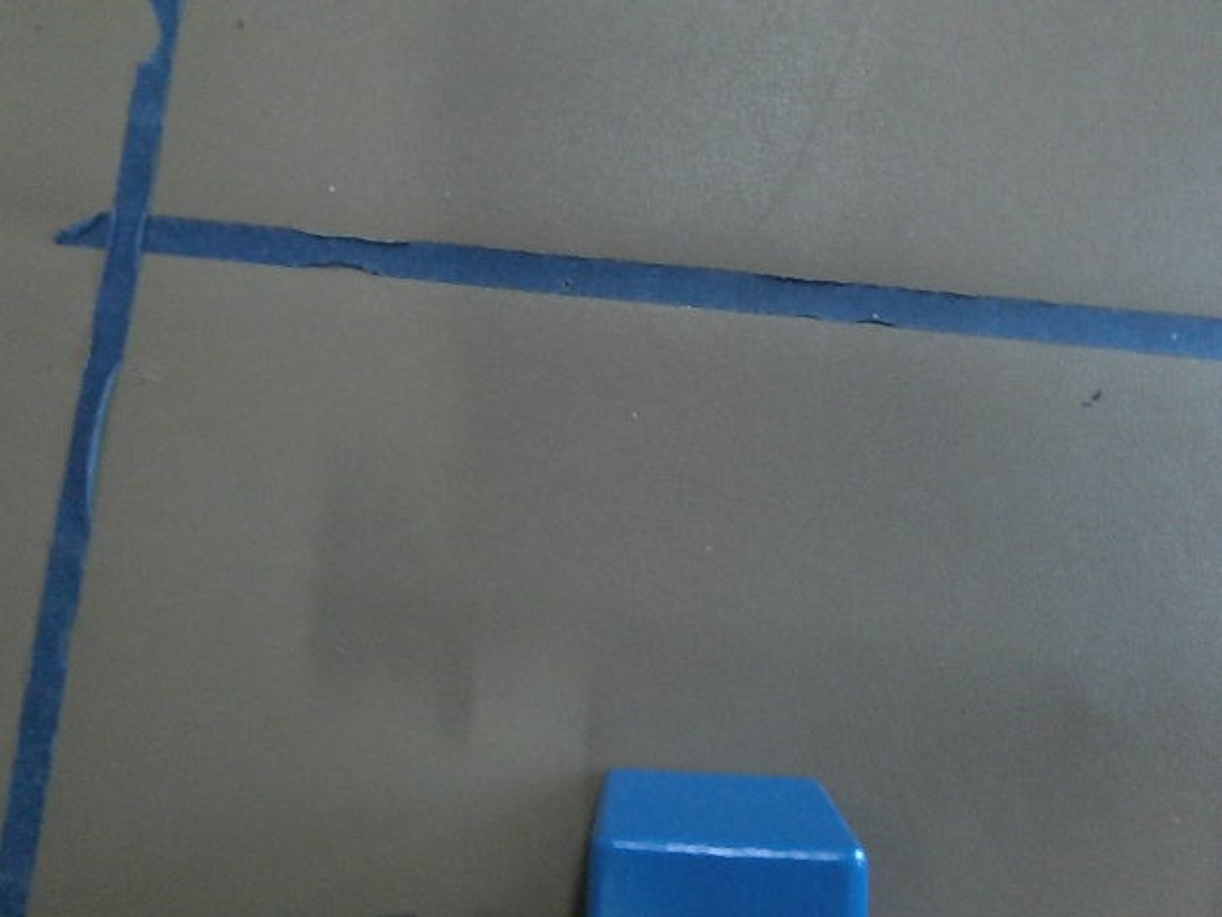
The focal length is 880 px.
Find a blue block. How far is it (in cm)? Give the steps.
Pixel: (690, 845)
Edges: (592, 843), (858, 843)
Span in pixels = 858 - 592 = 266 px
True span ≈ 4.9 cm
Distance = focal length * true span / span in pixels = 880 * 4.9 / 266 = 16.2 cm
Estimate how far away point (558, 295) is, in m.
0.219
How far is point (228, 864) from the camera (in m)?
0.210
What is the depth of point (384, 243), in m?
0.221
